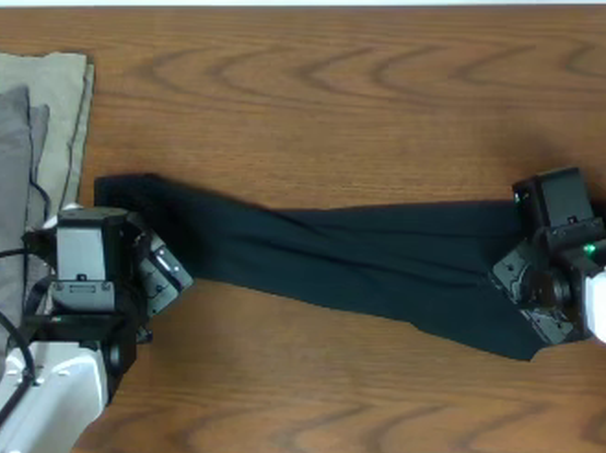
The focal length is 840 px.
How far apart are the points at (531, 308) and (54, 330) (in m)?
0.46
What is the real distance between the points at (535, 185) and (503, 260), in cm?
12.1
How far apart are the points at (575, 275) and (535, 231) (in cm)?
10.2
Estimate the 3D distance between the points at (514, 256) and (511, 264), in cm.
0.8
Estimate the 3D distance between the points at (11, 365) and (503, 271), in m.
0.47
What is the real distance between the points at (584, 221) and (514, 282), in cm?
13.6
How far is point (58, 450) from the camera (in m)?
0.55
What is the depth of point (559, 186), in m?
0.71
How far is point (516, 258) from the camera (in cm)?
83.6
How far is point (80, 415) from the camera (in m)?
0.59
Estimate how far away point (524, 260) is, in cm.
83.6
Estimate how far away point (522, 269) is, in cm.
83.6
